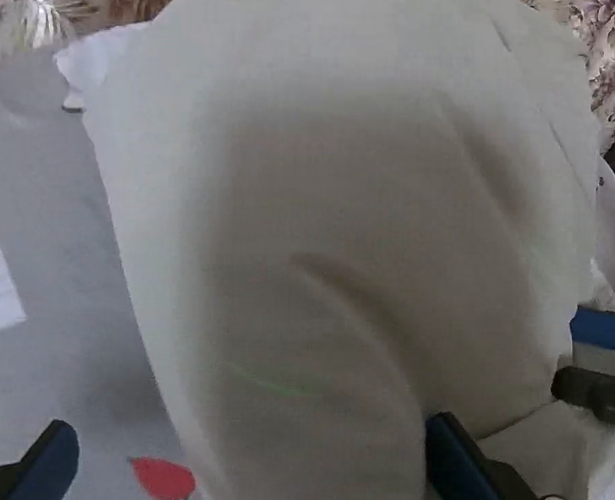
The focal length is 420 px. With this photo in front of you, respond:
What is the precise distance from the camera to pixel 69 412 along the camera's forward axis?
114mm

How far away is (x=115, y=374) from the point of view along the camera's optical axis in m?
0.126

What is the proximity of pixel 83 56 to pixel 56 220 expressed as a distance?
0.146m

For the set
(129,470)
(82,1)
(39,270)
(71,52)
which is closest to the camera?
(129,470)

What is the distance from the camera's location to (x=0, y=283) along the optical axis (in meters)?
0.131

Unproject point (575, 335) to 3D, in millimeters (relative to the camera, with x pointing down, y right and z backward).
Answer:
(38, 138, -179)

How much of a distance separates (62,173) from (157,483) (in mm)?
143

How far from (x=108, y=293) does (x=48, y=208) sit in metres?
0.054

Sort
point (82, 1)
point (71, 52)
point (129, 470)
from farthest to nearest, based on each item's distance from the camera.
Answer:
point (82, 1) → point (71, 52) → point (129, 470)

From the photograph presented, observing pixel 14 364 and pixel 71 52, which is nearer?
pixel 14 364

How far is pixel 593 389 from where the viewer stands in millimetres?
138

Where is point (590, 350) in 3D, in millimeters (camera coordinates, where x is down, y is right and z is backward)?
(45, 148, -175)

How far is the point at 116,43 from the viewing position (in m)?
0.245

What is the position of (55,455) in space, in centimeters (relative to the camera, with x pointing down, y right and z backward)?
(4.9, -6.0, -7.9)

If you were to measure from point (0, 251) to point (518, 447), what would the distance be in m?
0.208

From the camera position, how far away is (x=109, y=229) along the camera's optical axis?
6.20 inches

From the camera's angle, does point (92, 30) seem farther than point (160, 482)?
Yes

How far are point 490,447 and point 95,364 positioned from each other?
0.440 feet

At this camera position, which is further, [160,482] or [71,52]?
[71,52]

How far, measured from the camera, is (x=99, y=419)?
11.6 centimetres

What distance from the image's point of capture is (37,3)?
25.8 cm

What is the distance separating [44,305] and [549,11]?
2.684 feet

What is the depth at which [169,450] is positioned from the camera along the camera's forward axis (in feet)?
0.385
